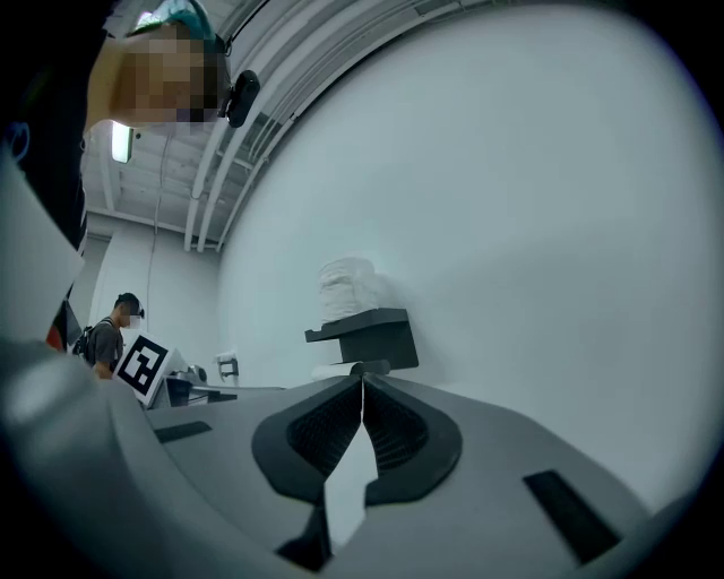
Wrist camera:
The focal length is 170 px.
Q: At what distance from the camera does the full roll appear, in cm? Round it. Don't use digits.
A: Twenty-six centimetres
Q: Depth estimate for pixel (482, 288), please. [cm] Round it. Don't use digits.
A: Twenty-two centimetres
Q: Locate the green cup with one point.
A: Not found
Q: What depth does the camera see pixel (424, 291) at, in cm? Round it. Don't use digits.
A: Twenty-seven centimetres
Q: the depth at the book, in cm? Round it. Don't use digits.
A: Can't see any book
